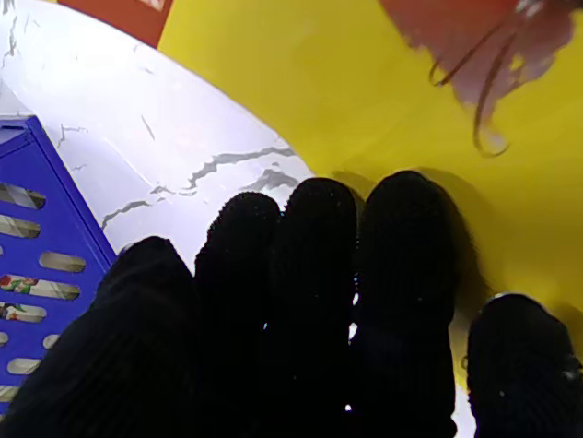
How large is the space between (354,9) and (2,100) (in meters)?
0.297

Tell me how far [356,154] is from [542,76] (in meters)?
0.046

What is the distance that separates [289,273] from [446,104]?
43 millimetres

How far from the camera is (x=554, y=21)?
75 millimetres

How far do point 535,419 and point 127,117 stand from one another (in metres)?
0.176

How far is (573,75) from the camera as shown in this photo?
0.077 meters

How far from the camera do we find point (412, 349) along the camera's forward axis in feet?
0.296

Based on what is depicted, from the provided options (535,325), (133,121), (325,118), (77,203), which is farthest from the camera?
(77,203)

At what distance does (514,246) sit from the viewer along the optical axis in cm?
10.0

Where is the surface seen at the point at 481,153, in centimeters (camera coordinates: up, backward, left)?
(1.2, -9.5, -3.6)

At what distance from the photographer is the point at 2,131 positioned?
1.074ft

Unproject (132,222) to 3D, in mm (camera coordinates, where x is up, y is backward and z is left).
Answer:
(-3, -268, 84)

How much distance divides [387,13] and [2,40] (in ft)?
0.781

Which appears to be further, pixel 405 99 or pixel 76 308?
pixel 76 308

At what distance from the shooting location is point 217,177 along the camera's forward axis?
0.575ft

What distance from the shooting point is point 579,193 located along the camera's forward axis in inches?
3.35

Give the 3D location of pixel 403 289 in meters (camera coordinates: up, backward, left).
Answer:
(-0.013, -0.093, -0.021)

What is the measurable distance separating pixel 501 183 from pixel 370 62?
0.035 metres

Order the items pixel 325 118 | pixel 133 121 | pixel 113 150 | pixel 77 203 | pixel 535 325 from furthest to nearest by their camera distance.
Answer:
pixel 77 203, pixel 113 150, pixel 133 121, pixel 325 118, pixel 535 325

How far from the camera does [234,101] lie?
0.474 ft

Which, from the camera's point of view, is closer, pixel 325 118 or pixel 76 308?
pixel 325 118

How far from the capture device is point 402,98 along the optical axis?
4.02 inches

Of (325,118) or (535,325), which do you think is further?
(325,118)
